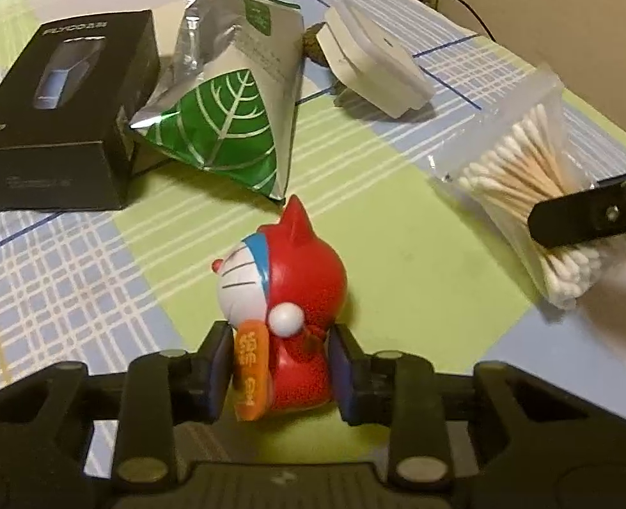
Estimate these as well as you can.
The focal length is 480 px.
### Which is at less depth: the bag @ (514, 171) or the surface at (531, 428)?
the surface at (531, 428)

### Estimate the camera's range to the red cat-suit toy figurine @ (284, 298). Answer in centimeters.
roughly 14.2 cm

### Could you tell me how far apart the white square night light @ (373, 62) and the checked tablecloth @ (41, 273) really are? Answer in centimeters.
roughly 19.1 cm

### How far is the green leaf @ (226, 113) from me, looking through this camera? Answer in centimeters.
roughly 21.6 cm

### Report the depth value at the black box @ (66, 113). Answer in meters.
roughly 0.194 m

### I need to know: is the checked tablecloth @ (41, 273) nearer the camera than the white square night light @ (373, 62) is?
yes

